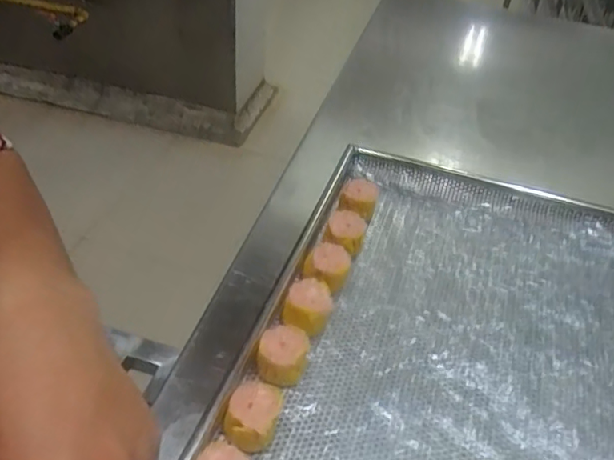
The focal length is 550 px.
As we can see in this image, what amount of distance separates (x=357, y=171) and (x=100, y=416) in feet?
1.33

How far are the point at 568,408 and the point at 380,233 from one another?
8.96 inches

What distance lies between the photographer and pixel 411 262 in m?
0.51

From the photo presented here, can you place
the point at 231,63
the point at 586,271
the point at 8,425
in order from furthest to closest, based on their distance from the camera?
the point at 231,63 → the point at 586,271 → the point at 8,425

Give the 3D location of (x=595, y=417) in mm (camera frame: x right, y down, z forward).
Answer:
(217, 141, 398)

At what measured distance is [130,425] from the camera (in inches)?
10.02

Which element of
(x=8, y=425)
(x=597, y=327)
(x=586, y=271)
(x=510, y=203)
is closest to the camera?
(x=8, y=425)

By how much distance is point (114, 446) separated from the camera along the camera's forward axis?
24.1 centimetres

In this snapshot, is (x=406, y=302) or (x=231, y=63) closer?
(x=406, y=302)

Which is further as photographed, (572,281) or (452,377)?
(572,281)

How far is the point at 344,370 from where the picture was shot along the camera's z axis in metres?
0.42

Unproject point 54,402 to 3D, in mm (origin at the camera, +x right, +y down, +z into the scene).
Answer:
(-107, 73, 241)

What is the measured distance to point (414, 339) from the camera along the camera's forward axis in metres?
0.45

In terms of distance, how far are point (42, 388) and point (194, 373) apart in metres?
0.18

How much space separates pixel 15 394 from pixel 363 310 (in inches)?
11.19

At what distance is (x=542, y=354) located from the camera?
439 mm

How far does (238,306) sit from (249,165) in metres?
1.56

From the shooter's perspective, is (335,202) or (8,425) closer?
(8,425)

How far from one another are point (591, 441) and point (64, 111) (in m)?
2.15

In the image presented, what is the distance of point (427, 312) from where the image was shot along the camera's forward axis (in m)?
0.47

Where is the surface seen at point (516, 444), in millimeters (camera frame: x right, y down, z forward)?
(150, 154, 384)

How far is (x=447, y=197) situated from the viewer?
1.928 ft

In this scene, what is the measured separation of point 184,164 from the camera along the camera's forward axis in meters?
2.04
